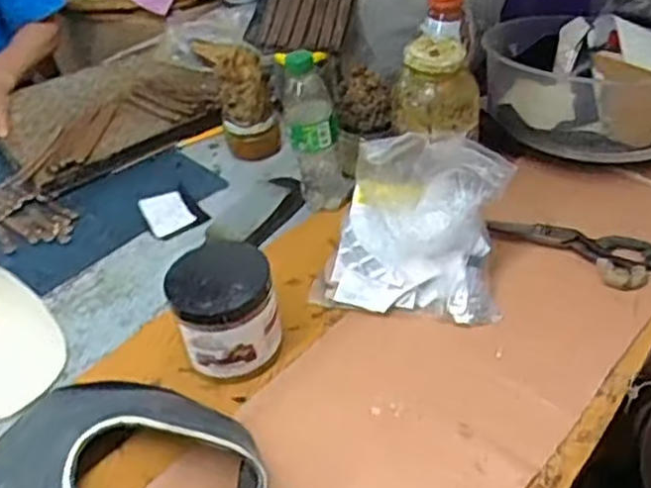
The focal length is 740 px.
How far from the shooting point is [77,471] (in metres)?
0.61

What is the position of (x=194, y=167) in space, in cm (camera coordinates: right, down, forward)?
(-16.3, -9.6, 93.3)

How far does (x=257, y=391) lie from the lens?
66.5 cm

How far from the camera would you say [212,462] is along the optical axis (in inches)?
24.06

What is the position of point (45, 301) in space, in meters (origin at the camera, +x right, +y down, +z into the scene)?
(-0.290, 0.059, 0.789)

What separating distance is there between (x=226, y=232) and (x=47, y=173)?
24.9cm

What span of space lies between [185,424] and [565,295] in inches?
15.23

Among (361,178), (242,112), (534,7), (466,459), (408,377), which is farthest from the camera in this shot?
(534,7)

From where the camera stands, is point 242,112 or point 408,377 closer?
point 408,377

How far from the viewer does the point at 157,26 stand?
1.24m

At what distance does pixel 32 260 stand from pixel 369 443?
1.435ft

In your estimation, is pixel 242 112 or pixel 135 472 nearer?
pixel 135 472

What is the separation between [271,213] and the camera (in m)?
0.85

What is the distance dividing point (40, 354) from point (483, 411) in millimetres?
415

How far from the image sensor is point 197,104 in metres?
1.00

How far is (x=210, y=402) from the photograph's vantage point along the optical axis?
666 mm

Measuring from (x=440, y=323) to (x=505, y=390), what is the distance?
96mm

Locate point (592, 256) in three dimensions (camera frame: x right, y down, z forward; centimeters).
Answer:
(27.9, 1.4, 76.2)

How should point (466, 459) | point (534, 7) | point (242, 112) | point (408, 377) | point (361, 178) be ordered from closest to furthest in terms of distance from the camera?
point (466, 459), point (408, 377), point (361, 178), point (242, 112), point (534, 7)

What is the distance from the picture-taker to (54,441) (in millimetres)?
623

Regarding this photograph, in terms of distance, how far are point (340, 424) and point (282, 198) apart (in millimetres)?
310

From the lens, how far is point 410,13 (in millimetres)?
904
